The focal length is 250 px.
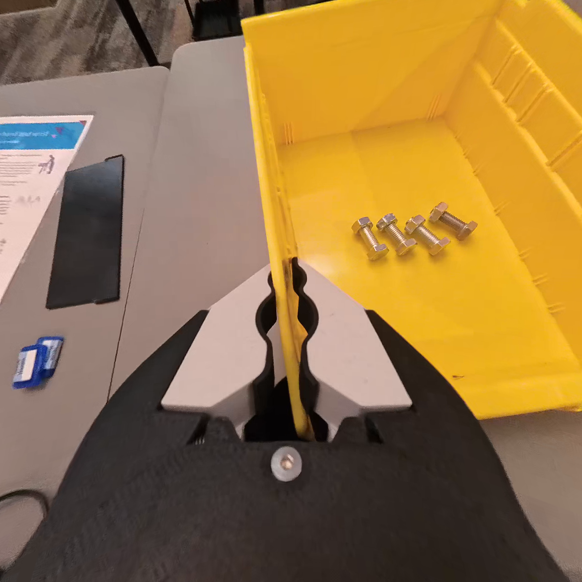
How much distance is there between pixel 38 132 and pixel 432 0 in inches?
18.98

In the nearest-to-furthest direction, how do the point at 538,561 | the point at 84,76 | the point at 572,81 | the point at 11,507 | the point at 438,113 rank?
the point at 538,561 < the point at 572,81 < the point at 11,507 < the point at 438,113 < the point at 84,76

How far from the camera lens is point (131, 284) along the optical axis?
23.9cm

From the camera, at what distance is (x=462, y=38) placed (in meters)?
0.211

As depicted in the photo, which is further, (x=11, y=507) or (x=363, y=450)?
(x=11, y=507)

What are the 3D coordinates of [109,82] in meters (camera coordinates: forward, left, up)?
(0.372, 0.273, 0.313)

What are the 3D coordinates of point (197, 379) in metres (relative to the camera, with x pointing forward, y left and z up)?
(0.069, 0.026, -0.024)

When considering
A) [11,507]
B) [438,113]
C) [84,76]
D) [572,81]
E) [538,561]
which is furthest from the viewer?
[84,76]

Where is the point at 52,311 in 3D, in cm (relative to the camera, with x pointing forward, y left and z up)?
(24.6, 23.5, -2.0)

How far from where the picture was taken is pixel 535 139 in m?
0.185

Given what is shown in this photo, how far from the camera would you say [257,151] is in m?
0.144

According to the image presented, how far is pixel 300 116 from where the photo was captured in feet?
0.830

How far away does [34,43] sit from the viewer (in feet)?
5.608

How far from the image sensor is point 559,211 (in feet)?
0.575

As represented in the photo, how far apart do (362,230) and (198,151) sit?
213mm

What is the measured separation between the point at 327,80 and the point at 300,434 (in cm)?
28.1

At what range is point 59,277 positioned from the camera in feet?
0.849

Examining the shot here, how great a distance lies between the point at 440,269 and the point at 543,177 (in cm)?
8.9

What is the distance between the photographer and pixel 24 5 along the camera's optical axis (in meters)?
1.831

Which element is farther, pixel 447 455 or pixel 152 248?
pixel 152 248

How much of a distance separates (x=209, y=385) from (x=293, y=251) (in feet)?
0.450

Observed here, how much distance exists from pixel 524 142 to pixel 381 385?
237mm
